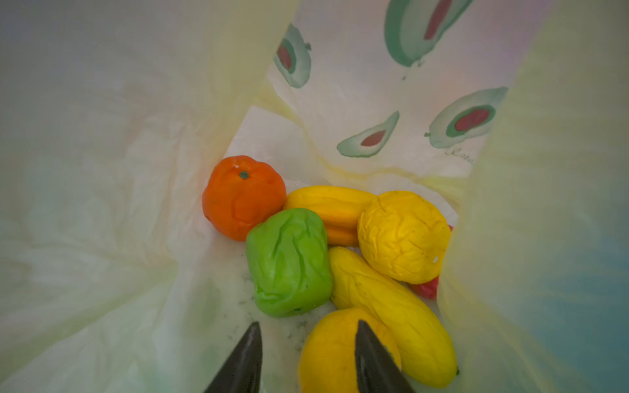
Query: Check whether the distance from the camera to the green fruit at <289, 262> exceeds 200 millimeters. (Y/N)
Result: N
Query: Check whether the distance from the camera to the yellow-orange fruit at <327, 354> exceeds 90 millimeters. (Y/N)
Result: Y
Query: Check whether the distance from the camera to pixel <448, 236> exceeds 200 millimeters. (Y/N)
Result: N
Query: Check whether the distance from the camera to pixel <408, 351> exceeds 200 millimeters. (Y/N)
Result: N
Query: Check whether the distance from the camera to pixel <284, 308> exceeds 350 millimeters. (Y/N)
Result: N
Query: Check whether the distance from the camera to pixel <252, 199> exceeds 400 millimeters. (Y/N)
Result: N
